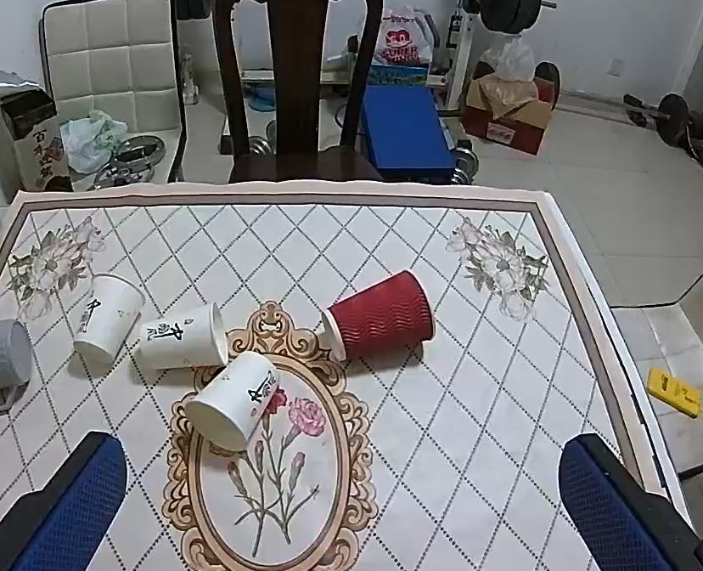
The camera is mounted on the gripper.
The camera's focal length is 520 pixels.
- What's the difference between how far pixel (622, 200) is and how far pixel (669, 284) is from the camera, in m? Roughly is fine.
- Roughly 0.3 m.
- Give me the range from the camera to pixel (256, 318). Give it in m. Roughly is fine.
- Roughly 0.6 m.
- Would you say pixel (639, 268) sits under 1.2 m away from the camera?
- Nope.
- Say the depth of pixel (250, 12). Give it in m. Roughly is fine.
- Roughly 2.1 m.
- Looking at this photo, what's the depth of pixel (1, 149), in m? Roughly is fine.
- Roughly 1.1 m.
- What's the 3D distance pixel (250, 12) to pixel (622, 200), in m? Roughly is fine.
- Roughly 1.9 m.
